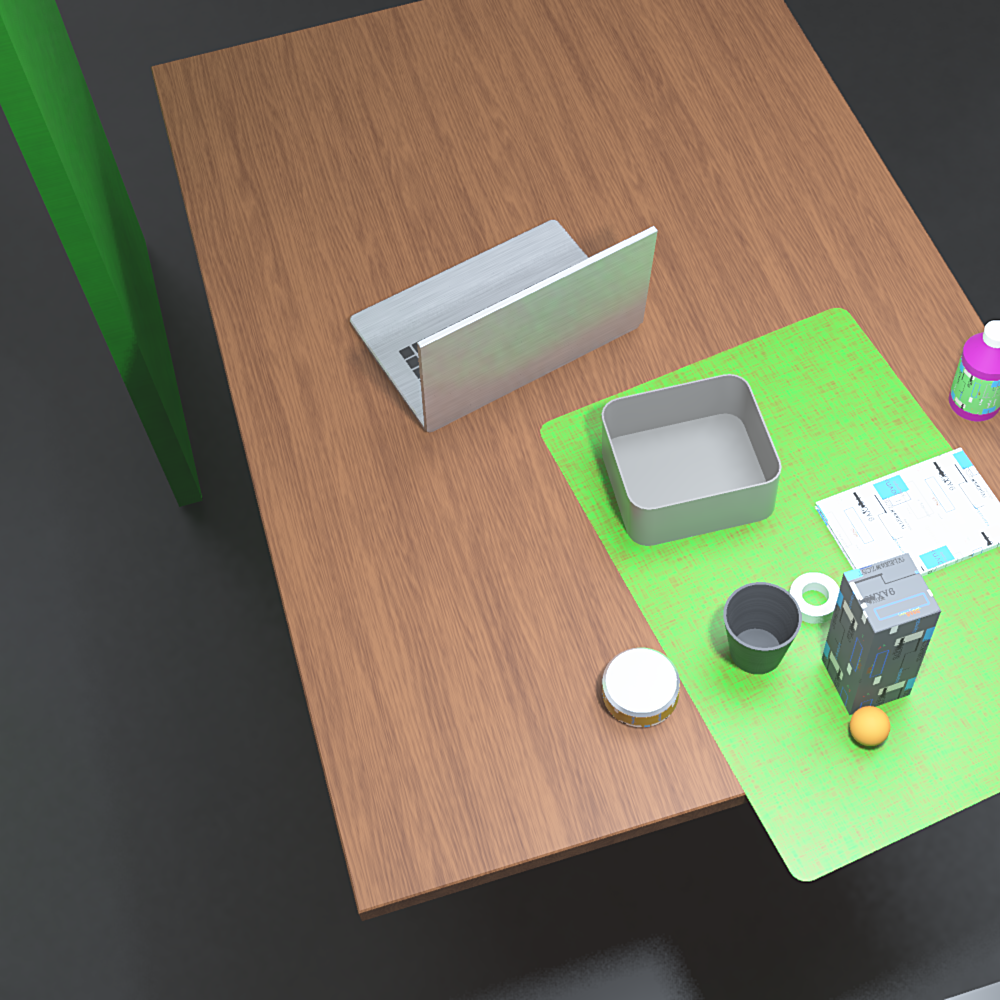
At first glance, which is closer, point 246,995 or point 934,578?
point 934,578

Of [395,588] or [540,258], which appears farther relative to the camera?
[540,258]

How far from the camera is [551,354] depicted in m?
1.912

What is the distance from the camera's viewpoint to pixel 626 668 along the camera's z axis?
66.06 inches

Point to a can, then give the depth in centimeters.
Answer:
(641, 687), 166.4 centimeters

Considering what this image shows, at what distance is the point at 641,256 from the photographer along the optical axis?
72.05 inches

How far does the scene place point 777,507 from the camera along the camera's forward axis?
1.820m

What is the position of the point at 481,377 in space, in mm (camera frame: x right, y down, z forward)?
(-23, -150, 1862)

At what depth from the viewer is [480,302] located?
200.8 centimetres

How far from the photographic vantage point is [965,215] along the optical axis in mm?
3030

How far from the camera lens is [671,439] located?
1880mm

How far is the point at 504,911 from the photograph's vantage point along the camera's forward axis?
7.618ft

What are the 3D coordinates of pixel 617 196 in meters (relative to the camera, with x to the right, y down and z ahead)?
(0.164, -0.423, 2.113)

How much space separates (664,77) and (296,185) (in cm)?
56.6

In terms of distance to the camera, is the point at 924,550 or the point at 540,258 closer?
the point at 924,550

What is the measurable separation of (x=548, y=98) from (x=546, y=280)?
57.0cm

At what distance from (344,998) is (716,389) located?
109.2cm

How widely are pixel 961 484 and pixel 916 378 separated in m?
0.171
